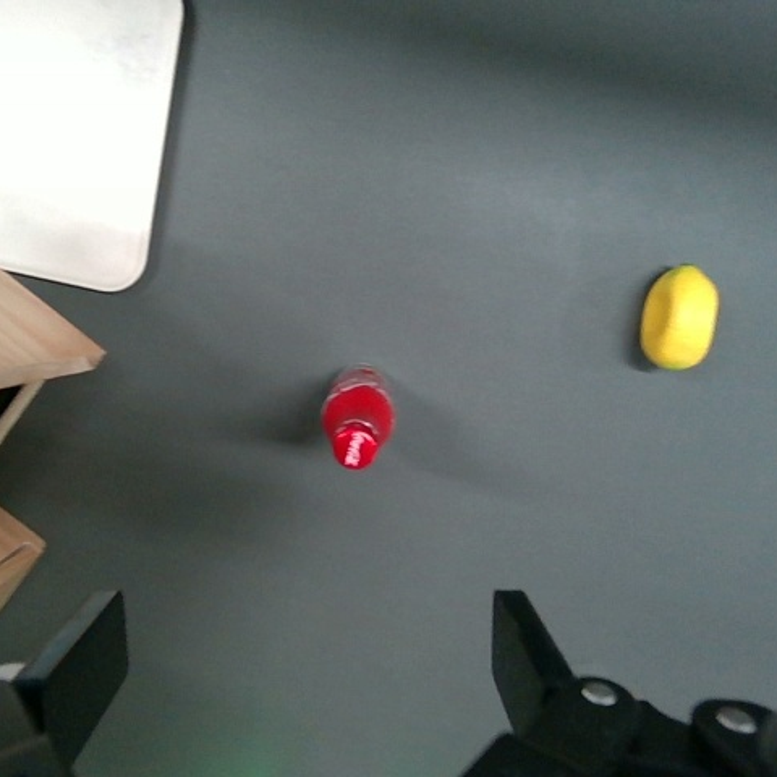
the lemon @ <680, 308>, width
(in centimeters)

5.5 cm

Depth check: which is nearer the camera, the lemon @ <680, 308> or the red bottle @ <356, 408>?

The nearer one is the red bottle.

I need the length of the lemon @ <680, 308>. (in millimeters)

Looks like 85 mm.

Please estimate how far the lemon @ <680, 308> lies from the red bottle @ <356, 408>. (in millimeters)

The distance is about 279 mm.

